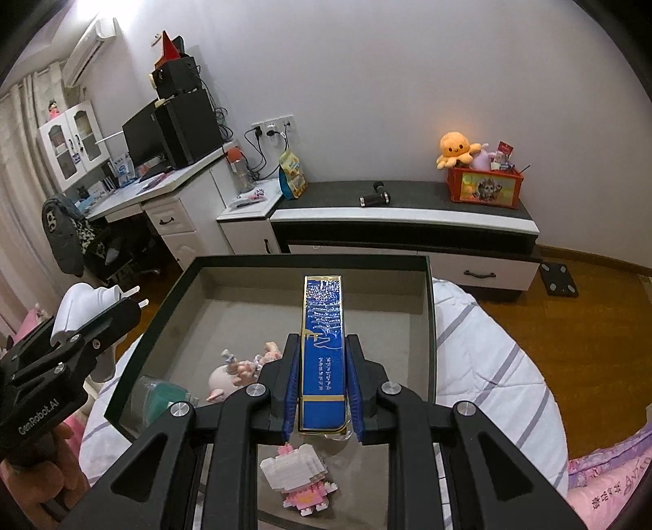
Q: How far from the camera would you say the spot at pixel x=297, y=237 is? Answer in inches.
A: 43.6 in.
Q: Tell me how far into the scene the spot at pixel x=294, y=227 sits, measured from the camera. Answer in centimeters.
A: 107.3 cm.
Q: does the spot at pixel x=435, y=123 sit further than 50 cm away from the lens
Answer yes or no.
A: Yes.
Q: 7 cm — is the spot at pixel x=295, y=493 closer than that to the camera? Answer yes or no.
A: No.
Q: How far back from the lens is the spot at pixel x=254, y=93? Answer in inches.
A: 38.3 in.
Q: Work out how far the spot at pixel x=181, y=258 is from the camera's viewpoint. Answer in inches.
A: 47.3 in.
